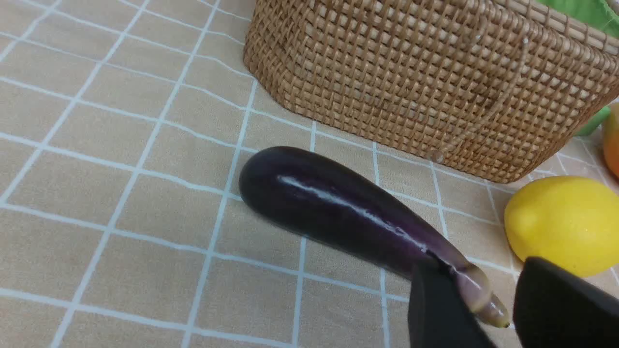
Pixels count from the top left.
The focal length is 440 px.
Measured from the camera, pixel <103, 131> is 240 millimetres away.
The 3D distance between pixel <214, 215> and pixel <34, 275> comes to 83 millimetres.
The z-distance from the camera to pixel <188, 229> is 219 millimetres.
